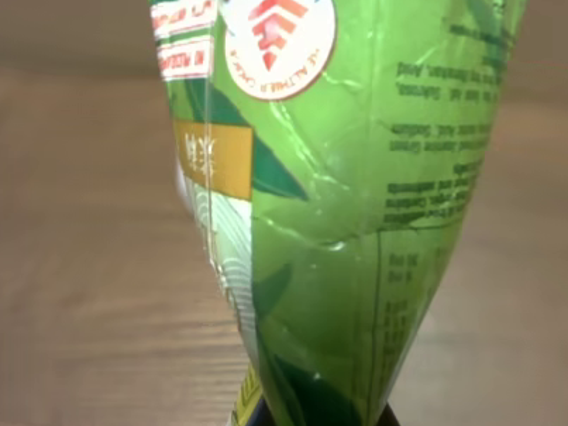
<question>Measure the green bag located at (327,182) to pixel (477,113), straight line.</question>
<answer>2.3 cm</answer>
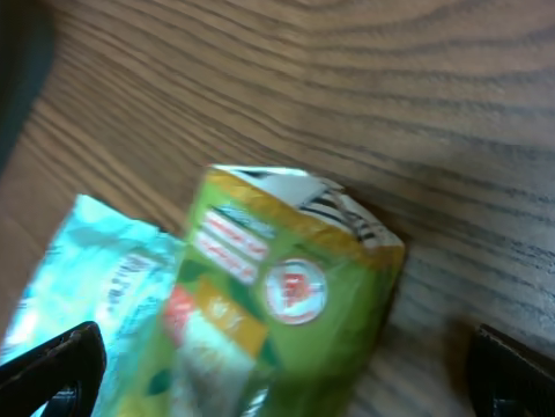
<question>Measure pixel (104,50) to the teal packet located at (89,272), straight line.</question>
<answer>12.4 cm</answer>
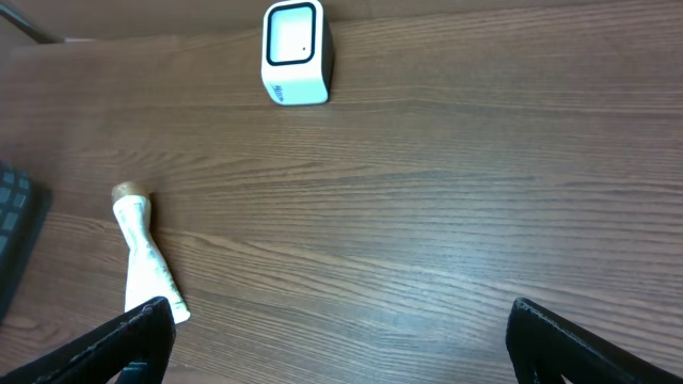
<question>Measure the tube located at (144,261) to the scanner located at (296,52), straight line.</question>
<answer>33.9 cm</answer>
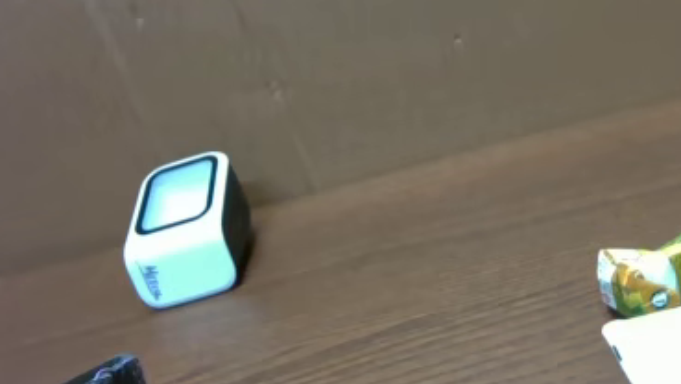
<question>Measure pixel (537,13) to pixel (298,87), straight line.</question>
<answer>24.9 cm</answer>
